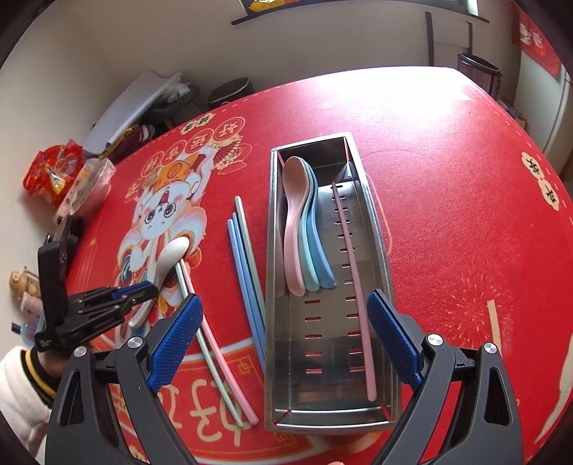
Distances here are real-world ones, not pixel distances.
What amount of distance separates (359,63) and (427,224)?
1178 mm

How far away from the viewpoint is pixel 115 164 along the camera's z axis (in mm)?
666

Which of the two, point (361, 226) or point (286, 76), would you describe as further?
point (286, 76)

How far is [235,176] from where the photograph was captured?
311 mm

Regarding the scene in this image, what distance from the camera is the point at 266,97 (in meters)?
0.419

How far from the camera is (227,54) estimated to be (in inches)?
32.37

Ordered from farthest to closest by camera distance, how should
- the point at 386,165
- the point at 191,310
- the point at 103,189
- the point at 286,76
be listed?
the point at 286,76 > the point at 103,189 > the point at 386,165 > the point at 191,310

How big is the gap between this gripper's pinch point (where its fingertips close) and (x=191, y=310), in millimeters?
55

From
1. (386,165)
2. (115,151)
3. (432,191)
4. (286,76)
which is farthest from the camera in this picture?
(286,76)

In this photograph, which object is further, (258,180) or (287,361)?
(258,180)

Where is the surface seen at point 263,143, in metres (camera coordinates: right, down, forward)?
(-0.031, -0.149, 0.329)

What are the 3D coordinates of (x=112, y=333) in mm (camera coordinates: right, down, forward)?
(-270, 153, 249)

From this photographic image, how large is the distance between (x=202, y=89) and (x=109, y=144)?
2.139 feet

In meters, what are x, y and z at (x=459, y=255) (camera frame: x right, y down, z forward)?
(0.172, 0.017, 0.165)

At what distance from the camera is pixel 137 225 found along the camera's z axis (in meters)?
0.345

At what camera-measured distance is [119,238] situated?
35.1 centimetres

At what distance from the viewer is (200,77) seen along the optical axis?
35.99 inches

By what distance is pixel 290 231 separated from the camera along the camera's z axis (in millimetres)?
207

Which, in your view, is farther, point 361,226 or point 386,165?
point 386,165

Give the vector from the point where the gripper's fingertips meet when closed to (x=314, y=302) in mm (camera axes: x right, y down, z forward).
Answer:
(28, 22, 64)

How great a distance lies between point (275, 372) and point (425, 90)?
505 mm

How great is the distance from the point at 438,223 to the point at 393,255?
6.4cm

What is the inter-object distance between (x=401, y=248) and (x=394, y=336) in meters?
0.129

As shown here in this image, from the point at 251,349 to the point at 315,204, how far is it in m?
0.155

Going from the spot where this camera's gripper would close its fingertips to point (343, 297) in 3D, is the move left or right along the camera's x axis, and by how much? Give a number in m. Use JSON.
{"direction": "right", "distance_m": 0.053}

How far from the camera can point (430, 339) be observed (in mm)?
68

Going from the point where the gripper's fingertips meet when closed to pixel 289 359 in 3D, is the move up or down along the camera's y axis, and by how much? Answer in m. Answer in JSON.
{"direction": "down", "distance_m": 0.070}
